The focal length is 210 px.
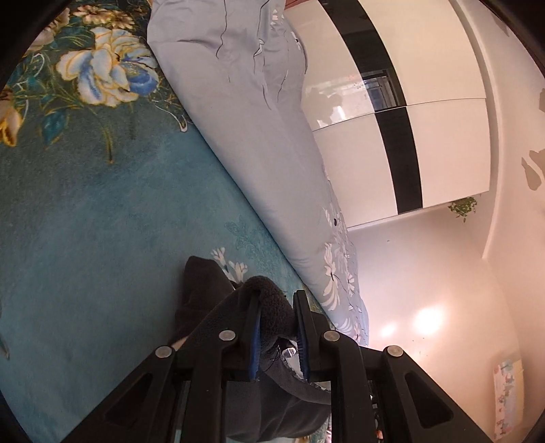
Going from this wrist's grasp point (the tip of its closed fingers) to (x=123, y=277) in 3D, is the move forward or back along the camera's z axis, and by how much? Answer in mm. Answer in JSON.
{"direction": "forward", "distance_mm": 41}

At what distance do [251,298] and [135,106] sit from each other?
1.013 ft

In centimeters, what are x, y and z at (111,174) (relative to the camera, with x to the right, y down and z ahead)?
(-18.6, -7.4, 17.5)

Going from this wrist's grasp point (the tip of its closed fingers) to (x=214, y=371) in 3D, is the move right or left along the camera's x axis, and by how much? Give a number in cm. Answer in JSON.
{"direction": "left", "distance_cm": 2.0}

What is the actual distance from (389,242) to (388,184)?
67.11 inches

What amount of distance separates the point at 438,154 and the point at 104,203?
2134 mm

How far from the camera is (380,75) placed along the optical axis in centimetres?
104.3

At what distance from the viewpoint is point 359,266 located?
304.7 cm

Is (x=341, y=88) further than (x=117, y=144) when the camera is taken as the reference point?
Yes

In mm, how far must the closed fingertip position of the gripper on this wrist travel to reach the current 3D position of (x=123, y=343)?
166

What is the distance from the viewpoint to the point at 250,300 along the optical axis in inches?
4.32

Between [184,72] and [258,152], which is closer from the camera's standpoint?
[184,72]

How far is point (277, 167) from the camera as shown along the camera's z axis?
0.485 metres

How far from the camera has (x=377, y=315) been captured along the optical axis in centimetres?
233.3

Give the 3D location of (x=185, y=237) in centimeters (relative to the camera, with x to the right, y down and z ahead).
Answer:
(-12.3, -0.4, 26.8)

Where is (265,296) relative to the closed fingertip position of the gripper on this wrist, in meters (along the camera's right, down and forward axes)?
(-0.006, -0.003, -0.014)

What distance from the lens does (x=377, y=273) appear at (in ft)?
9.142

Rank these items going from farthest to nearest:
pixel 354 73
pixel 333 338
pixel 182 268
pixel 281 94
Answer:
pixel 354 73, pixel 281 94, pixel 182 268, pixel 333 338

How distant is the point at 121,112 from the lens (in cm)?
18.4

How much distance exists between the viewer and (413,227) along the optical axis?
9.766ft

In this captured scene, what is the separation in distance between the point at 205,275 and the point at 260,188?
23.9cm

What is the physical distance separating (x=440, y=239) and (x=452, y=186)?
141.5 centimetres

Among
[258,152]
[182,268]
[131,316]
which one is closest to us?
[131,316]

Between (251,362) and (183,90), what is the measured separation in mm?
400

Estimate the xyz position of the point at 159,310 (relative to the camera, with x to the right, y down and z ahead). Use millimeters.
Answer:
(-132, 80, 202)

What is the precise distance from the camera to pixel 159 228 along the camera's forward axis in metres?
0.231

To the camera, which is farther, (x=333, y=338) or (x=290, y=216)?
(x=290, y=216)
